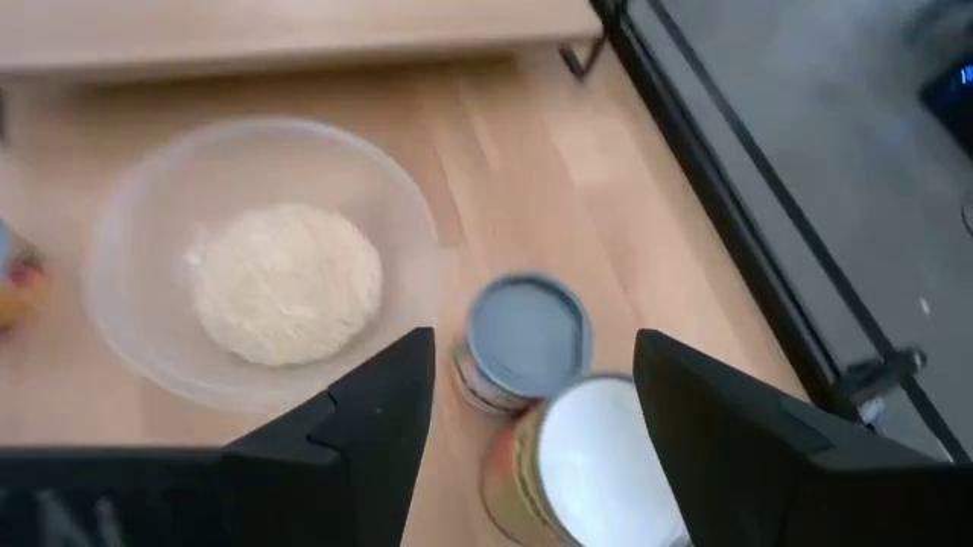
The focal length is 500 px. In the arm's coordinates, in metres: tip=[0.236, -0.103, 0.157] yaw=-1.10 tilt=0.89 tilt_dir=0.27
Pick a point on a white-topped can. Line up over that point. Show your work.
White-topped can: pixel (610, 455)
Going straight down, the gripper lands at: (430, 463)
Offset right in the image ≈ 0.053 m
Offset up in the image ≈ -0.009 m
Image right, in the arm's axes = (cos(yaw), sin(yaw)) = (cos(-1.10), sin(-1.10)) = (0.454, -0.891)
Image up, in the arm's axes = (-sin(yaw), cos(yaw)) = (0.891, 0.454)
Move = offset right × image right + offset up × image up = 0.053 × (0.454, -0.891) + (-0.009) × (0.891, 0.454) = (0.016, -0.051) m
New position = tip + move = (0.236, -0.103) + (0.016, -0.051) = (0.252, -0.154) m
Distance to move = √(0.016² + (-0.051)²) = 0.053 m
Lined up before moving (within 0.02 m)? 0.053 ≥ 0.02, so no
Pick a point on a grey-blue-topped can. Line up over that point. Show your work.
Grey-blue-topped can: pixel (523, 335)
Going straight down, the gripper lands at: (430, 463)
Offset right in the image ≈ 0.036 m
Offset up in the image ≈ 0.053 m
Image right, in the arm's axes = (cos(yaw), sin(yaw)) = (cos(-1.10), sin(-1.10)) = (0.454, -0.891)
Image up, in the arm's axes = (-sin(yaw), cos(yaw)) = (0.891, 0.454)
Move = offset right × image right + offset up × image up = 0.036 × (0.454, -0.891) + 0.053 × (0.891, 0.454) = (0.064, -0.008) m
New position = tip + move = (0.236, -0.103) + (0.064, -0.008) = (0.300, -0.111) m
Distance to move = √(0.064² + (-0.008)²) = 0.064 m
Lined up before moving (within 0.02 m)? 0.064 ≥ 0.02, so no
